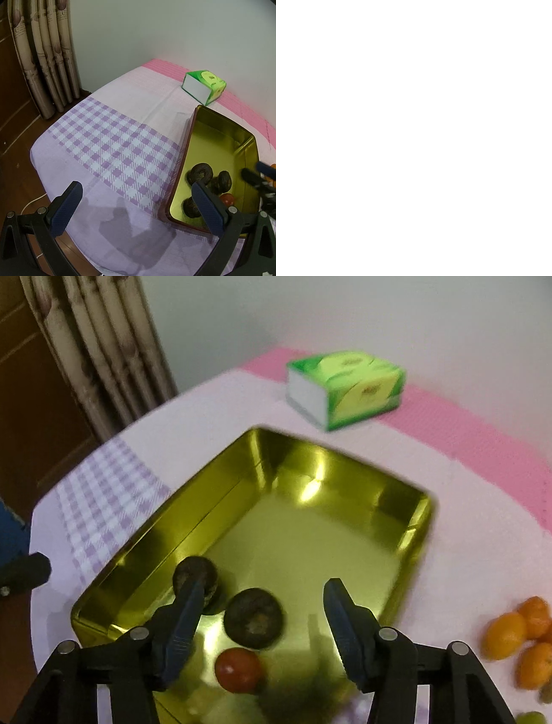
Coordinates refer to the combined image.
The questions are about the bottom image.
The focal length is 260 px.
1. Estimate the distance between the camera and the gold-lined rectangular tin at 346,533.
21.1 centimetres, roughly.
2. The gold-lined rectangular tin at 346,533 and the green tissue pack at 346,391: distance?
Just about 16.0 centimetres.
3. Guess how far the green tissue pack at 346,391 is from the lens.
That's 26.8 centimetres.
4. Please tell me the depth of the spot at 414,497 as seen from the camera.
18.0 centimetres or so.
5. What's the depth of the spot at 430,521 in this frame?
The camera is 15.6 centimetres from the spot at 430,521.
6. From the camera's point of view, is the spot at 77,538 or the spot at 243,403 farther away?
The spot at 243,403 is deeper.
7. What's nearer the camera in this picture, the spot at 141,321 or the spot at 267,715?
I'd say the spot at 267,715.
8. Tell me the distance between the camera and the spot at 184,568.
Maybe 17.5 centimetres.
